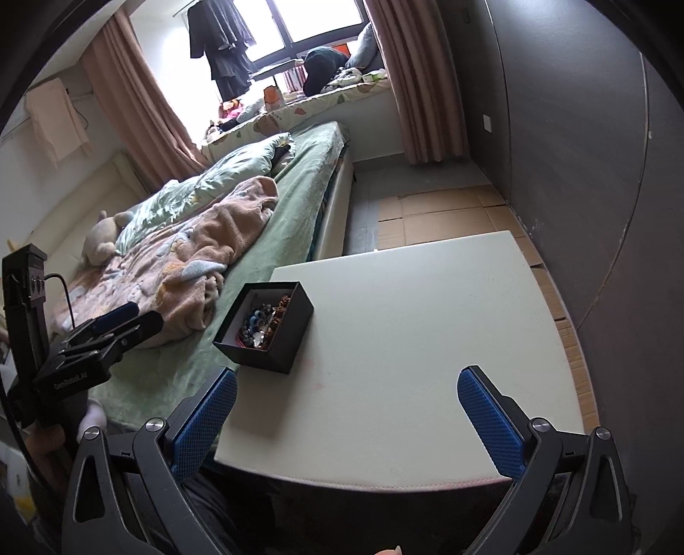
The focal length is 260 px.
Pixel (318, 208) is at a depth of 851 mm.
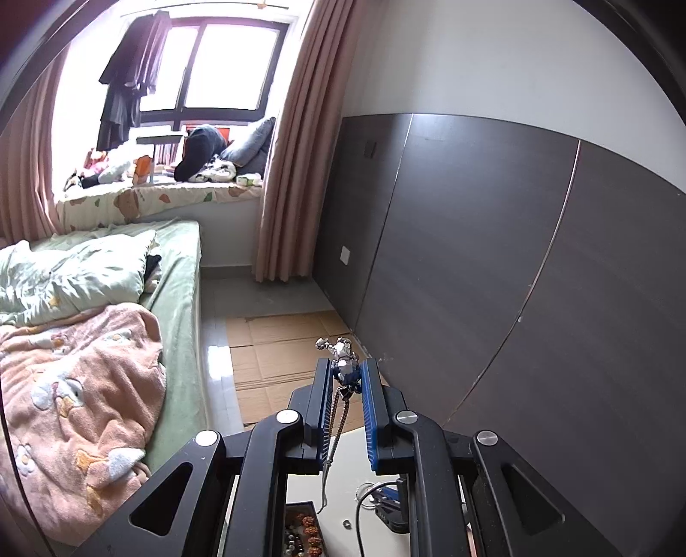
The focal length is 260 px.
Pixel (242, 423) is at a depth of 881 mm.
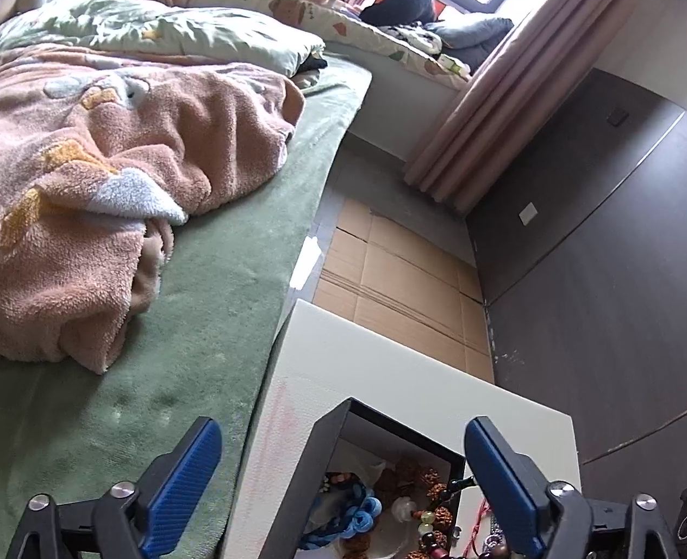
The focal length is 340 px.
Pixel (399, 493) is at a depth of 201 mm.
